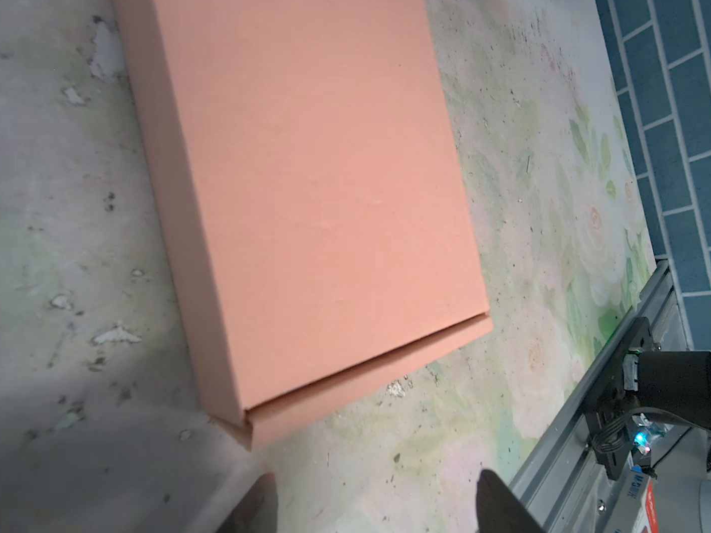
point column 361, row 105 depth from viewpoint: 11.5 centimetres
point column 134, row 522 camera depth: 9.3 centimetres
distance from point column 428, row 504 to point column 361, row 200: 13.9 centimetres
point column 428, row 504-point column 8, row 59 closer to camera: Point column 8, row 59
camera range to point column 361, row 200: 10.8 centimetres
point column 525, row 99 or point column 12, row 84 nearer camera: Point column 12, row 84
